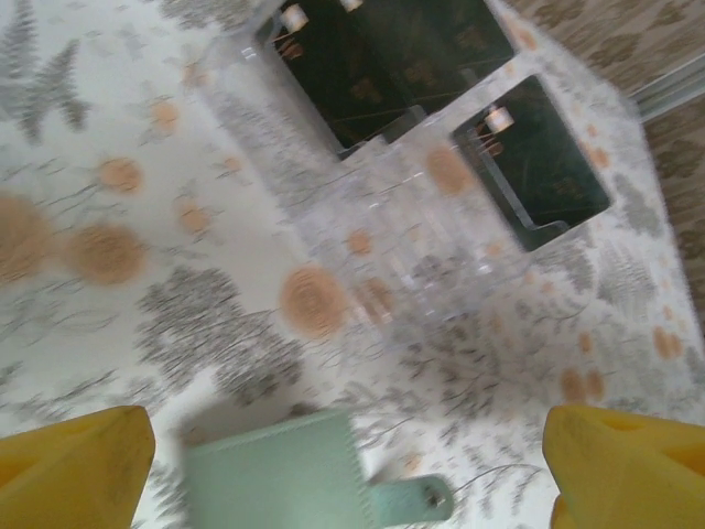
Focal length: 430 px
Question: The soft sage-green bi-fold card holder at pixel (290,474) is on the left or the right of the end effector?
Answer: Left.

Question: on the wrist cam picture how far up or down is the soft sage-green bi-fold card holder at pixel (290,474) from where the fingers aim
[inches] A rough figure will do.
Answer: Down by 4 inches.

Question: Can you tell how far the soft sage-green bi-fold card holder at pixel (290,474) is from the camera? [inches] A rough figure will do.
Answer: About 8 inches.

